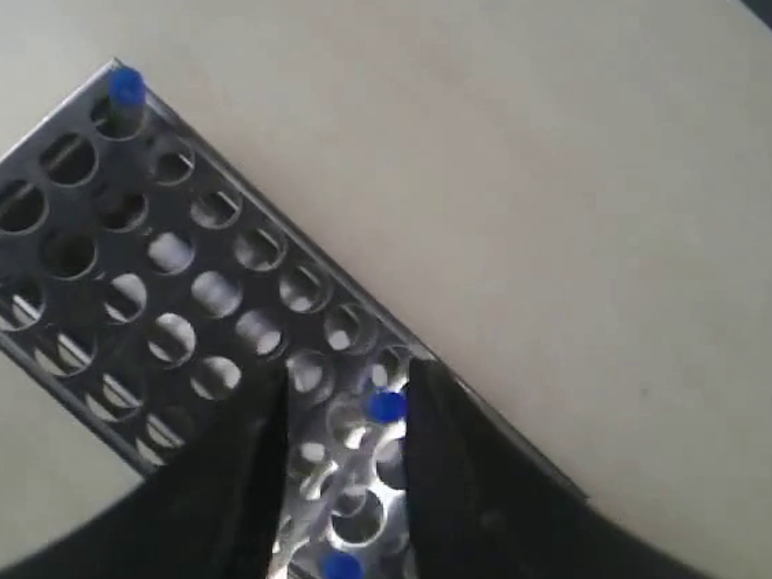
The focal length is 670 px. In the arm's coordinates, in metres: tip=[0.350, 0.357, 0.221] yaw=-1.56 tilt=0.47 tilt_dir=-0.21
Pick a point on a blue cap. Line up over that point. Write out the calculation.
Blue cap: at (346, 565)
Going straight down, the gripper lands at: (301, 344)
Offset right in the picture ≈ 0.015 m
Offset up in the picture ≈ -0.073 m
Picture right, in the arm's axes = (cos(yaw), sin(yaw)) = (cos(-1.56), sin(-1.56)) = (0.011, -1.000)
Picture up, in the arm's axes = (-sin(yaw), cos(yaw)) = (1.000, 0.011)
Move = offset right × picture right + offset up × picture up = 0.015 × (0.011, -1.000) + (-0.073) × (1.000, 0.011) = (-0.073, -0.016) m
New position = tip + move = (0.350, 0.357) + (-0.073, -0.016) = (0.277, 0.341) m
Length of the move = √((-0.073)² + (-0.016)²) = 0.075 m
Lined up before moving (within 0.02 m)? 0.075 ≥ 0.02, so no
